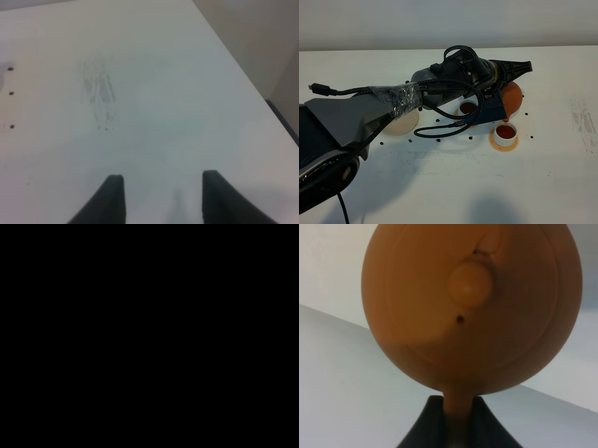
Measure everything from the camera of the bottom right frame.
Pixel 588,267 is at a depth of 182 millimeters.
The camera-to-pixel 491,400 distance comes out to 413 millimeters.
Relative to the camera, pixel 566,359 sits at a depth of 288 millimeters.
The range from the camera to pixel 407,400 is 416 millimeters.
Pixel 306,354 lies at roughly 449 millimeters from the camera.
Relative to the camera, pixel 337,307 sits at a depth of 429 millimeters.
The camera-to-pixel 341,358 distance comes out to 444 millimeters.
